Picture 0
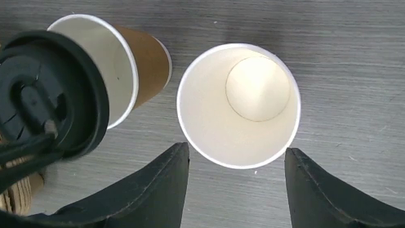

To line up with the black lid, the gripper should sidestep left.
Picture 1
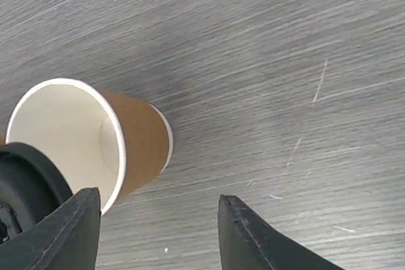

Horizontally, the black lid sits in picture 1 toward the left.
